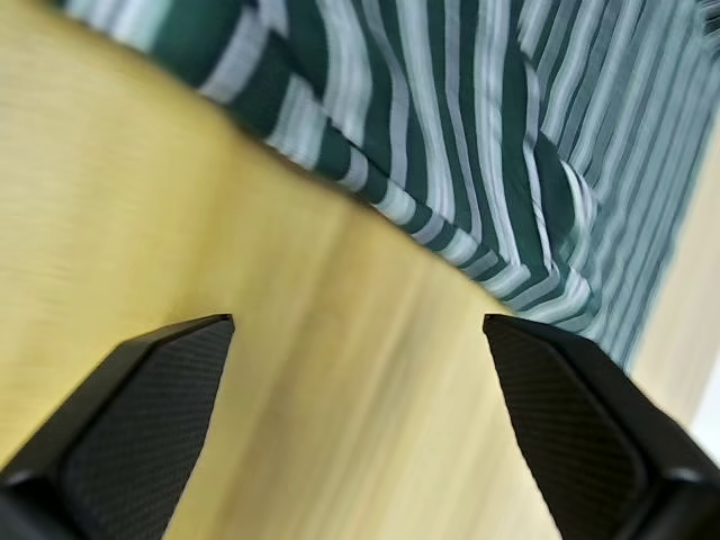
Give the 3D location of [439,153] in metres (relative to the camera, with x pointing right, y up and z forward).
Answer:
(0.031, 0.053, 0.132)

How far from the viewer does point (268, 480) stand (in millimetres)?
127

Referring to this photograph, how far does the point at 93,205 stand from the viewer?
0.082 metres

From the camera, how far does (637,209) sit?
257mm

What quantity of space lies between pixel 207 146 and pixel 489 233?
0.120 m

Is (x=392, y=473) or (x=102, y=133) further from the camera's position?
(x=392, y=473)

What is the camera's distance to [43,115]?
7.5 cm

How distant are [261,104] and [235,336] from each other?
0.225 feet

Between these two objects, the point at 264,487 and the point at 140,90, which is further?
the point at 264,487

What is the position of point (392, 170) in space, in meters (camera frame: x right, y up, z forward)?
(0.011, 0.043, 0.120)

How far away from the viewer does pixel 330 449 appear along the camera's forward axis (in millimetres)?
140

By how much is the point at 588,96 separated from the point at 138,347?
24.8cm

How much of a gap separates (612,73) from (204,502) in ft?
0.984

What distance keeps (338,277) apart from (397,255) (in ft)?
0.092

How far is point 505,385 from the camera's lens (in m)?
0.090

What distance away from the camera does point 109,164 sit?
82mm

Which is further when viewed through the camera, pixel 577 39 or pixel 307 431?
pixel 577 39

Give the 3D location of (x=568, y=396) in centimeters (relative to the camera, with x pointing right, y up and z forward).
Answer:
(3.8, -1.9, 6.2)

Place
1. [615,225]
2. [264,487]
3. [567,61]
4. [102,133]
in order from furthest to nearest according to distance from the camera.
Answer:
[615,225] → [567,61] → [264,487] → [102,133]

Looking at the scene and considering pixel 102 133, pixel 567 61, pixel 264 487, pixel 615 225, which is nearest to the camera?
pixel 102 133

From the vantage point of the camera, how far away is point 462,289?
0.162 m

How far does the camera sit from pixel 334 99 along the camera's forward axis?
10.5cm

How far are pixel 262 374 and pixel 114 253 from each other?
5.6 cm
